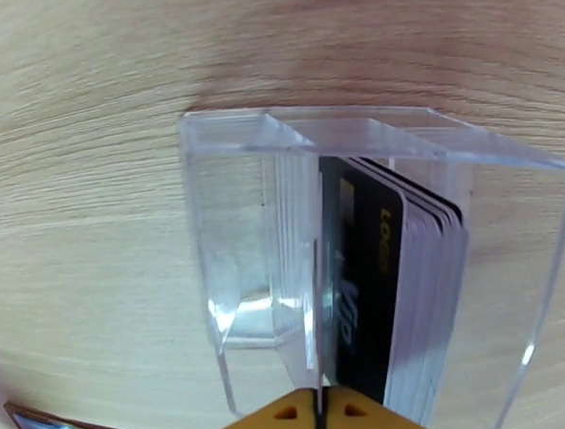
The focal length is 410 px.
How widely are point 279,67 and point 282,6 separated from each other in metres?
0.023

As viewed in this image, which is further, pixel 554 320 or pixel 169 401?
pixel 169 401

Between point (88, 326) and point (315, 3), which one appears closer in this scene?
point (315, 3)

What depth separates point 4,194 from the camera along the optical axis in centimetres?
16.6

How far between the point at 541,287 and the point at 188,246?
0.164m

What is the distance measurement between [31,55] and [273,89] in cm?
11.2

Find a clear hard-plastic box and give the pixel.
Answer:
[236, 222]

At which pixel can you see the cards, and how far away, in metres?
(365,288), 0.098 metres

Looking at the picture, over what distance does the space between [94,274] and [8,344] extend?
118 mm

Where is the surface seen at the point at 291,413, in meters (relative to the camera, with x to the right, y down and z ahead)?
(0.001, 0.043, 0.079)

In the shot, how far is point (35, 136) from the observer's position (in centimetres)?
15.3

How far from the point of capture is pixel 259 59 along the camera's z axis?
136 millimetres

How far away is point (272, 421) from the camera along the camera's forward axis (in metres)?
0.075

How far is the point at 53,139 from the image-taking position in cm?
15.3

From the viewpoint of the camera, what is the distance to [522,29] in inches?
4.74

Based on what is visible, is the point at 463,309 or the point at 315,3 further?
the point at 463,309

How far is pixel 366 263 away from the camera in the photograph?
0.097 m

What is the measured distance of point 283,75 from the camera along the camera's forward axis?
0.450 ft

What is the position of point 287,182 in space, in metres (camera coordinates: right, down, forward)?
(0.002, -0.012, 0.144)
